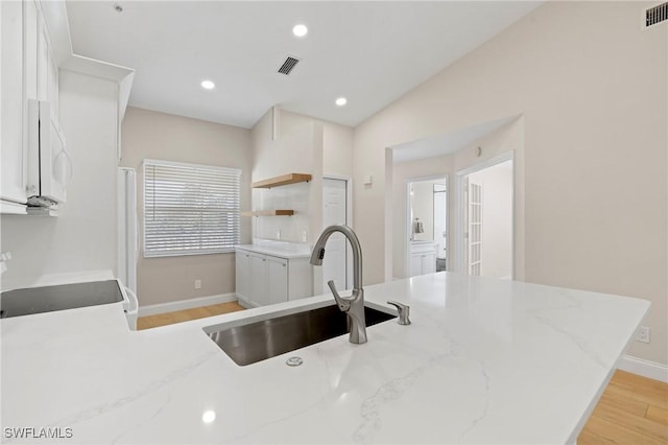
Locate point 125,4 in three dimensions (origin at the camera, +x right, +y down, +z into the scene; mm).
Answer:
(-1717, -1794, 2555)

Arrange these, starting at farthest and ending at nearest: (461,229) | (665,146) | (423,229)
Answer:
(423,229)
(461,229)
(665,146)

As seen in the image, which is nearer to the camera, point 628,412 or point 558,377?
point 558,377

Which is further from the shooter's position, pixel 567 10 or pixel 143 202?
pixel 143 202

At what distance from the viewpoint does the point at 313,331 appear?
140 cm

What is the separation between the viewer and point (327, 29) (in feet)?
10.2

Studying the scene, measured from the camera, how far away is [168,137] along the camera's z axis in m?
4.48

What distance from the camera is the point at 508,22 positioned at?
10.7ft

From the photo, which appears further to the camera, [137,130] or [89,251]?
[137,130]

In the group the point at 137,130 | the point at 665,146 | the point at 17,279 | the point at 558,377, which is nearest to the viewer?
the point at 558,377

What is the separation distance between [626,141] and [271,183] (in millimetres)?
3667

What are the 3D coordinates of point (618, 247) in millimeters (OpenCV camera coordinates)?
(2411, 208, 2627)

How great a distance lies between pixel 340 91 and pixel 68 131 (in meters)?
3.09

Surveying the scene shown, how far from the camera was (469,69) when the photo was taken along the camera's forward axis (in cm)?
368

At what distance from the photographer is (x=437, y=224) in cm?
706

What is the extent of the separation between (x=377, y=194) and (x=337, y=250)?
3.55ft

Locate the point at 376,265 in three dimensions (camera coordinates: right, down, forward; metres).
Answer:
(0.67, 0.69, 4.91)

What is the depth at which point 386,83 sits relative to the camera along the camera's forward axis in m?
4.16

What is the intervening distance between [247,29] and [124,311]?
2745 mm

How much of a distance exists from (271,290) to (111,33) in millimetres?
3060

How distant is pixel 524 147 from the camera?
10.7 feet

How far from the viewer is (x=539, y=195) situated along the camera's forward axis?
3.16 meters

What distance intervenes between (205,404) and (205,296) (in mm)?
4531
